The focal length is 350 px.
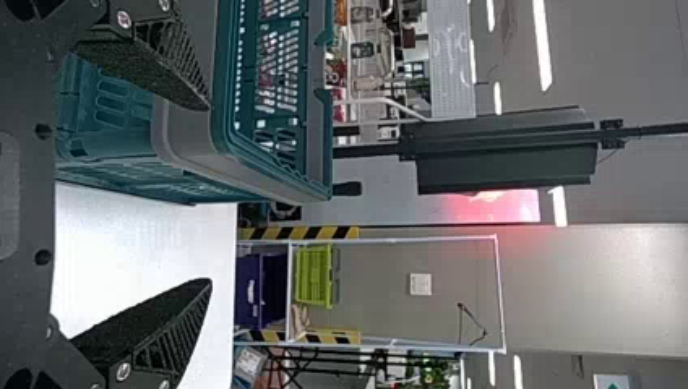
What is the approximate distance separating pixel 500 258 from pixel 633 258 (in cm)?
68.3

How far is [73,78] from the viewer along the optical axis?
27.2 cm

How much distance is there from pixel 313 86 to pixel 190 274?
0.367m

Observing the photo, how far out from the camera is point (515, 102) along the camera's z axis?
196.24 inches

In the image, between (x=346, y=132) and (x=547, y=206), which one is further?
(x=547, y=206)

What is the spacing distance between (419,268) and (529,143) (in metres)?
1.030

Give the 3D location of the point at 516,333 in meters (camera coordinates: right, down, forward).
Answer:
(0.942, 0.789, 1.967)

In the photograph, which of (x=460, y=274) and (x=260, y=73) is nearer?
(x=260, y=73)

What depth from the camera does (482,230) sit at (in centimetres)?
211.5

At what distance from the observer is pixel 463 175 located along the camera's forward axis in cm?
151.5

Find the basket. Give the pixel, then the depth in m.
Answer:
(224, 89), 0.250 m

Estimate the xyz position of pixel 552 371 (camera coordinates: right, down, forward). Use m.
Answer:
(1.862, 1.643, 3.197)

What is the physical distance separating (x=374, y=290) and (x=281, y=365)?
1.028 meters

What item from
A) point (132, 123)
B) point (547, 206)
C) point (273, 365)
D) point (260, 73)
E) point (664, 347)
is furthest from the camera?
point (547, 206)

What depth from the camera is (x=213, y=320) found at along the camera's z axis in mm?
635

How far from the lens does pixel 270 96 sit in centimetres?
59.3

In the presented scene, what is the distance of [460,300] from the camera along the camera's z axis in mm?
2045

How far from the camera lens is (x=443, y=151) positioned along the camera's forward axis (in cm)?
145.4
